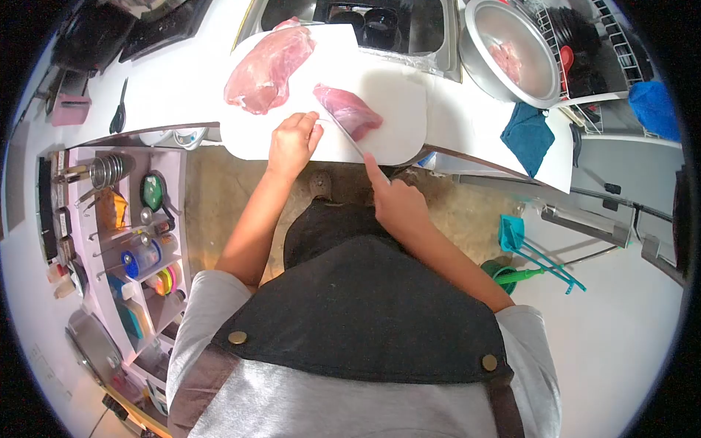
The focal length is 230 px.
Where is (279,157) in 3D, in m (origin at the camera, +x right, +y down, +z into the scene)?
(-0.104, -0.092, 0.314)

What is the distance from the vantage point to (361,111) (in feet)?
1.054

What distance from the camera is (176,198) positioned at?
3.652 ft

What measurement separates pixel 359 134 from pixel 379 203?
11.9 centimetres

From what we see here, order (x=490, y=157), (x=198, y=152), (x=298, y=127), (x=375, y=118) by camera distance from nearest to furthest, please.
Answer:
(x=298, y=127) < (x=375, y=118) < (x=490, y=157) < (x=198, y=152)

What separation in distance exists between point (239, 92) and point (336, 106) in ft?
0.524

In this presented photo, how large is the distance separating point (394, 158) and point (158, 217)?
1.404 meters

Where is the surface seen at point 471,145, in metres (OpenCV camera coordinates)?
(0.232, -0.141, 0.373)

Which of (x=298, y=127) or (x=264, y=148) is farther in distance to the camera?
(x=264, y=148)

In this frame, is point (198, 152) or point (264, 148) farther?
point (198, 152)

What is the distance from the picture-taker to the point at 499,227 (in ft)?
4.265

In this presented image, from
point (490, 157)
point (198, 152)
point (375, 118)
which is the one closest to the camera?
point (375, 118)

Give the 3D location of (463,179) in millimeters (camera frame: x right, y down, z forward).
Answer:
(689, -240, 1243)

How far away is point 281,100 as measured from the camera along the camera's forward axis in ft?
1.083

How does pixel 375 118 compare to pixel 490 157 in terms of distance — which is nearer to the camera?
pixel 375 118

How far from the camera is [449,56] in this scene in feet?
1.113

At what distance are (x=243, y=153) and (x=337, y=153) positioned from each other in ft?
0.554

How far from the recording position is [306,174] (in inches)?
45.69

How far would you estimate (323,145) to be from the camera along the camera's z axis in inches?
14.32

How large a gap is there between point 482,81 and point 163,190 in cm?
159.7

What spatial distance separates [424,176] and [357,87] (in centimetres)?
102.0

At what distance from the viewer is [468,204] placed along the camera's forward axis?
132.7 cm

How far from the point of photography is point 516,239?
1.250 m
